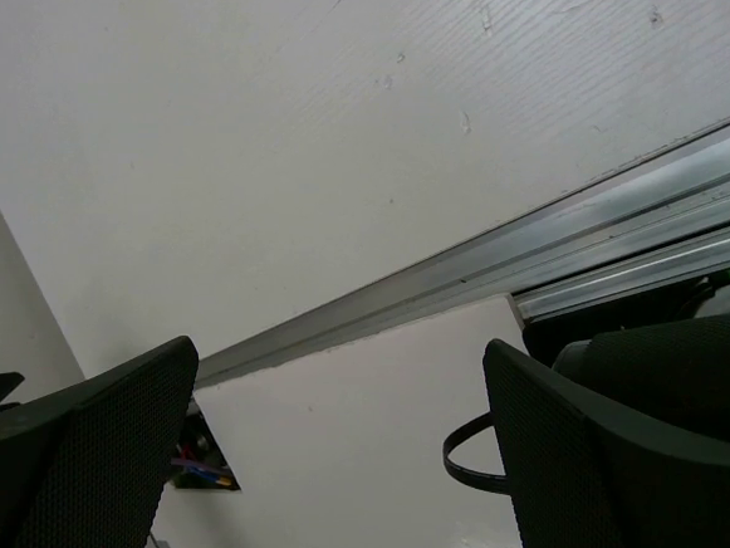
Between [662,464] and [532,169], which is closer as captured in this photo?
[662,464]

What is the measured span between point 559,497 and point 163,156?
43.3cm

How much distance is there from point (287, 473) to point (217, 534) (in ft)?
0.847

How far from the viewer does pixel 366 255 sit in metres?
0.327

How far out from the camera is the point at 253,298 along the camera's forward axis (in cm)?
42.2

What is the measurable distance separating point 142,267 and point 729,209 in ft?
1.705

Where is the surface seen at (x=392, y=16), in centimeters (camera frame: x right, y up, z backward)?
(1.5, 13.6, -26.4)

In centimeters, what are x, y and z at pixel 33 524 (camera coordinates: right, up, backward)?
(-5.1, -3.9, -7.3)

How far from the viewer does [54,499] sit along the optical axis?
0.258 feet

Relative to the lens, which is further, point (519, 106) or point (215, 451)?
point (215, 451)

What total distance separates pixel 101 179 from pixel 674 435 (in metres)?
0.578

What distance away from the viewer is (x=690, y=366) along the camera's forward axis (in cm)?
11.2

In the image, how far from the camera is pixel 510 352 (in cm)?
13.1

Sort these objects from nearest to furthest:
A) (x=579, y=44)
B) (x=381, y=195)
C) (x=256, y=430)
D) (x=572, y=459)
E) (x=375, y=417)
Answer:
1. (x=572, y=459)
2. (x=579, y=44)
3. (x=381, y=195)
4. (x=375, y=417)
5. (x=256, y=430)

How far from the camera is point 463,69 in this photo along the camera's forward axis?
0.818 ft

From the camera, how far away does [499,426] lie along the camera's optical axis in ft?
0.441

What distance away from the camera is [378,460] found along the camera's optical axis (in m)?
0.383

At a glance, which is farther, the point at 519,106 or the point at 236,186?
the point at 236,186

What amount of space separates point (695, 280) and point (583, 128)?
0.266 feet

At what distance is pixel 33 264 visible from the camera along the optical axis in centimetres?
76.8

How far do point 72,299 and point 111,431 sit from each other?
72.1cm

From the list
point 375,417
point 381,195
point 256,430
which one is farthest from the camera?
point 256,430

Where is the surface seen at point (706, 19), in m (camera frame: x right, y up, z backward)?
(0.128, 0.095, -0.187)
